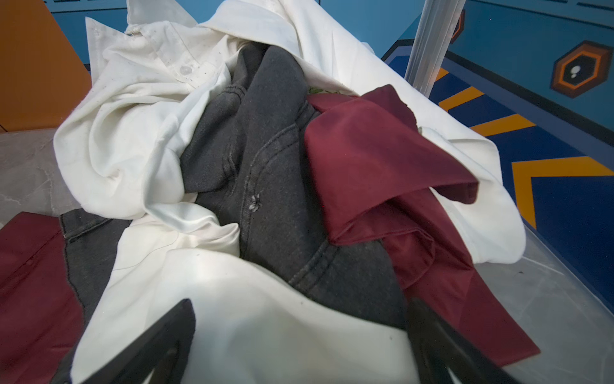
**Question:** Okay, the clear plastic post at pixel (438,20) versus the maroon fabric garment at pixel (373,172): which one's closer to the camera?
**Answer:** The maroon fabric garment.

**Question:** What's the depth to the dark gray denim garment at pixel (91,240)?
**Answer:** 198mm.

